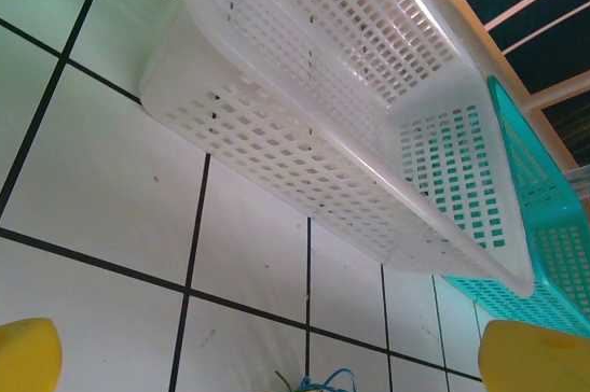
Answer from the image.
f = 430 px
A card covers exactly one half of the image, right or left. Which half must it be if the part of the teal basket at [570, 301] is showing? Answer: left
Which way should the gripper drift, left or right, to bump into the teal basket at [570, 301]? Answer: right
